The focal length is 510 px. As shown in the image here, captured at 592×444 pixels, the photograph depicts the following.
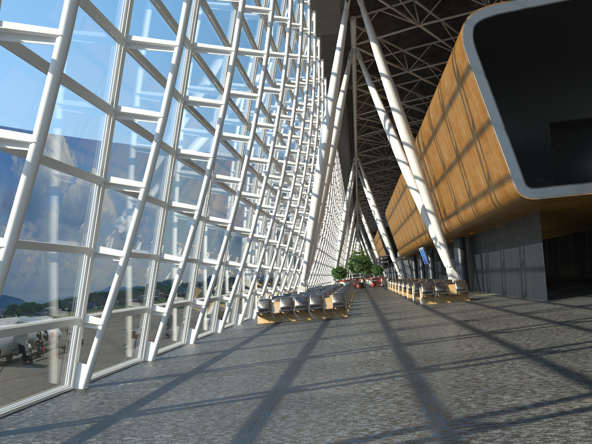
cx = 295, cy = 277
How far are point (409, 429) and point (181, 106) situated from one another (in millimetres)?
8619

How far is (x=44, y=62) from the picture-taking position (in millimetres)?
6229

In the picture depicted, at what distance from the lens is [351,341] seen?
431 inches

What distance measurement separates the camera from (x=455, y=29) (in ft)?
115

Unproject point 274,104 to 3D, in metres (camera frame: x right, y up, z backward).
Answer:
(-0.82, 6.72, -19.80)

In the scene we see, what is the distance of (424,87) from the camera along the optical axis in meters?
45.1

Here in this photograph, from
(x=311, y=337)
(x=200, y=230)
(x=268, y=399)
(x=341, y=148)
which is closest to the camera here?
(x=268, y=399)

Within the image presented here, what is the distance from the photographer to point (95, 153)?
7.82m

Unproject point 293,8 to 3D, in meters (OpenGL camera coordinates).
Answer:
(-0.10, 10.70, -20.29)

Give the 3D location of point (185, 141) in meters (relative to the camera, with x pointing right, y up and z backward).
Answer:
(-2.47, 3.02, -11.35)

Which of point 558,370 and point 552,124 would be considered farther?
point 552,124

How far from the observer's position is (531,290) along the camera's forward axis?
18824 mm

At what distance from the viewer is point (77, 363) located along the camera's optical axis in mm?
8128

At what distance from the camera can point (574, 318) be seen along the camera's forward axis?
37.9ft

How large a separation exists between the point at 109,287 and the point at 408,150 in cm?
1849

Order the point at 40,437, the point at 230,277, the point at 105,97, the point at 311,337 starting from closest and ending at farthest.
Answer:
the point at 40,437, the point at 105,97, the point at 311,337, the point at 230,277

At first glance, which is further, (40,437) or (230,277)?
(230,277)

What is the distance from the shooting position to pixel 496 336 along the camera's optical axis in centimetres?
981

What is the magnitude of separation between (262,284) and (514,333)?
14503mm

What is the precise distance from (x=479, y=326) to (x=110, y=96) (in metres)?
8.96

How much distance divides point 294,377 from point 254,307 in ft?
49.5

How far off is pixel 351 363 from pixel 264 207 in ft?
37.4
